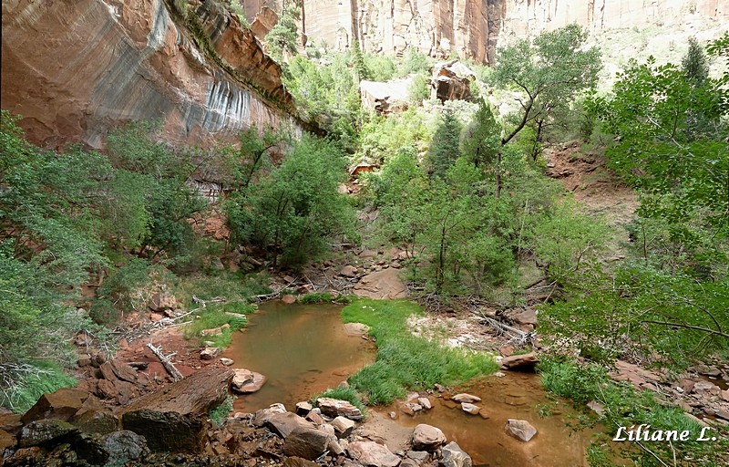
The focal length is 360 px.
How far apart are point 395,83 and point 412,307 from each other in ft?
102

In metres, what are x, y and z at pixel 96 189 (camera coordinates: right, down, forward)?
(-7.03, -1.16, 9.55)

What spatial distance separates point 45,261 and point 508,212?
569 inches

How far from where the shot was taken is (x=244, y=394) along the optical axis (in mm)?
7535

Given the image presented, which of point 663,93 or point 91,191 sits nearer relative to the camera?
point 663,93

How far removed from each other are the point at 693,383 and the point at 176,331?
1299 cm

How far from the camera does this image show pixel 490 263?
13758 mm

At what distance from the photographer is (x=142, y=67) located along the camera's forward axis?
13.4 metres

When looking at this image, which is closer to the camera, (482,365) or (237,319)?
(482,365)

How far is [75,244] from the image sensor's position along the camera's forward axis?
7070 mm

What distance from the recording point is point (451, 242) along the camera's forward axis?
13.5 metres

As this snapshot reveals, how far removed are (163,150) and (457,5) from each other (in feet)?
214

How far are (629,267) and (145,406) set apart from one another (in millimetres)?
11335

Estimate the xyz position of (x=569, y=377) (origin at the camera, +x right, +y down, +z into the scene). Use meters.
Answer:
(2.97, 2.07, 5.27)

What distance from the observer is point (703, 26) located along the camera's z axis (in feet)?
172

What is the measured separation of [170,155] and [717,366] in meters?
18.3

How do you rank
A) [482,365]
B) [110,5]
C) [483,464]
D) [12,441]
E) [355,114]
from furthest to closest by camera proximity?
[355,114] > [110,5] > [482,365] > [483,464] > [12,441]

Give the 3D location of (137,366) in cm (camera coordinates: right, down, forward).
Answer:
(-491, 286, 788)

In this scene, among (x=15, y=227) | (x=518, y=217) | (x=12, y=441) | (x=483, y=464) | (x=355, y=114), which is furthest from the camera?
(x=355, y=114)

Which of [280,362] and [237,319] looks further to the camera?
[237,319]

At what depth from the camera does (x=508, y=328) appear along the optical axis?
11453 millimetres

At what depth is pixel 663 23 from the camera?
58719mm

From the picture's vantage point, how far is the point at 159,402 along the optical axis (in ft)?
18.9
